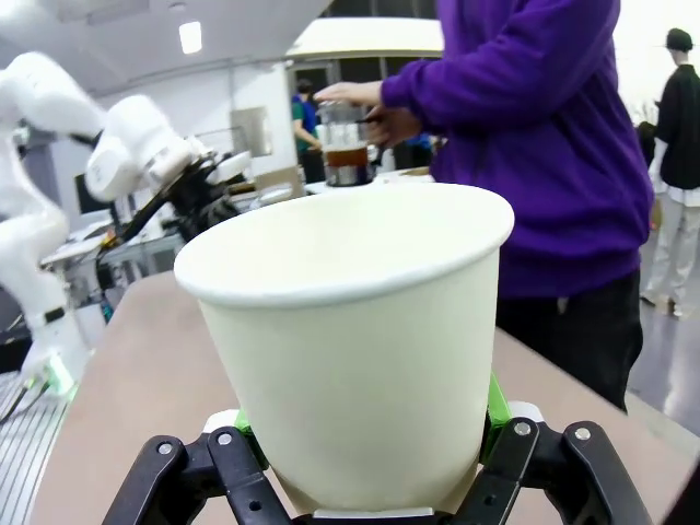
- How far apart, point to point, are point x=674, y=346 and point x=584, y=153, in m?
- about 2.027 m
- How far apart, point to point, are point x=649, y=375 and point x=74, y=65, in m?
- about 5.708 m
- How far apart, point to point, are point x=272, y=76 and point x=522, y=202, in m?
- about 6.407 m
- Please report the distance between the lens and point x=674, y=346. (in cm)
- about 165.0 cm
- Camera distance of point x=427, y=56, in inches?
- about 247.1 in
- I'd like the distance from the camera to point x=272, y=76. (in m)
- about 5.878 m
